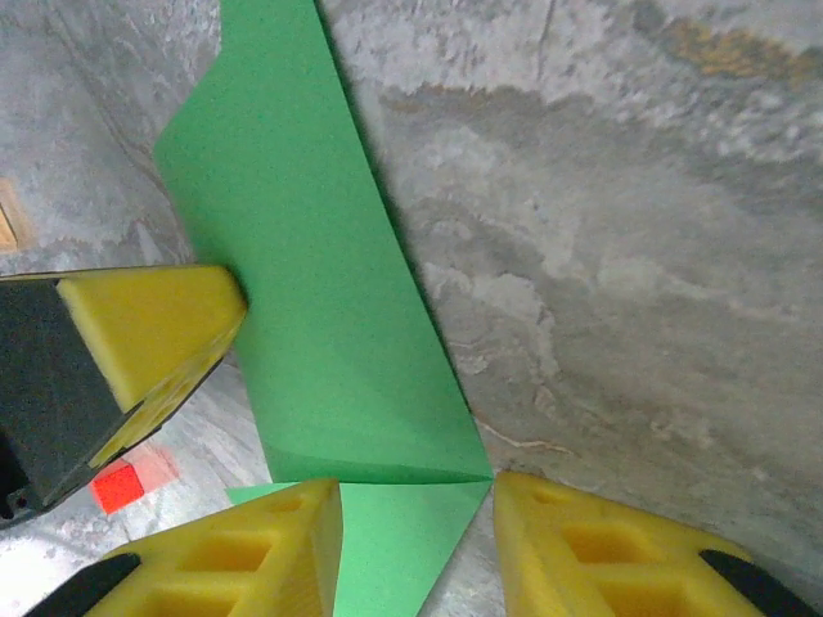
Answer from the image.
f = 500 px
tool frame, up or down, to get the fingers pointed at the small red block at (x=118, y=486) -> down
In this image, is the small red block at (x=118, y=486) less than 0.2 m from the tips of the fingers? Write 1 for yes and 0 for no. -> 0
